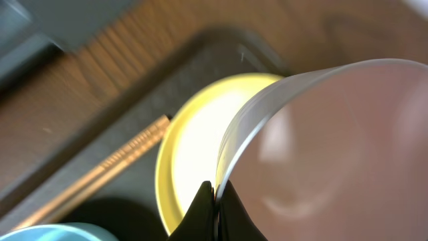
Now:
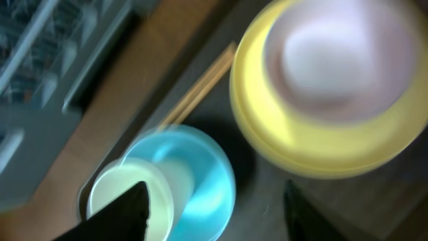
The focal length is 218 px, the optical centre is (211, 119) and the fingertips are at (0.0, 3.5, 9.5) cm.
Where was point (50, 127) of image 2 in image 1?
out of view
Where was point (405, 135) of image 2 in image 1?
out of view
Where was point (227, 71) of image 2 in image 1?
[154, 146]
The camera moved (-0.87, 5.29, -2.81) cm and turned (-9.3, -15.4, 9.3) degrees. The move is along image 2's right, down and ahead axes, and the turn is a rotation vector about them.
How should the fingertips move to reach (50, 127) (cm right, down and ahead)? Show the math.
In image 1: out of view, so can't triangulate
Estimated depth ≈ 25.5 cm
Right of the camera ≈ -19.2 cm
Down from the camera ≈ 0.9 cm
From the fingertips = (right, down, depth) - fingertips = (-19.2, 0.9, 25.5) - (0.0, 3.5, 9.5) = (-19.2, -2.6, 16.0) cm
Would the fingertips close on that exact spot? no
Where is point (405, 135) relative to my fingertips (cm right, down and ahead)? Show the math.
In image 1: out of view, so can't triangulate
Estimated depth ≈ 19.9 cm
Right of the camera ≈ 17.9 cm
Down from the camera ≈ 1.5 cm
From the fingertips = (right, down, depth) - fingertips = (17.9, 1.5, 19.9) - (0.0, 3.5, 9.5) = (17.9, -2.0, 10.4) cm
Would the fingertips close on that exact spot? no
